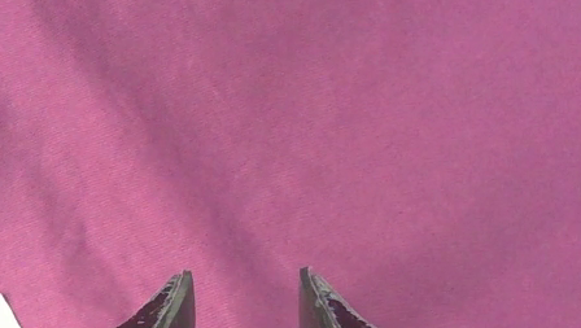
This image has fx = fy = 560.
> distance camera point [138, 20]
~24.6 cm
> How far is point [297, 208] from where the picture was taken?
~25.6 cm
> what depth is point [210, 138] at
~25.0 cm
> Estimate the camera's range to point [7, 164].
~22.9 cm
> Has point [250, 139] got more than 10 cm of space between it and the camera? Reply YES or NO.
YES
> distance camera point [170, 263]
~24.1 cm
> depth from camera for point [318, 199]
~25.9 cm
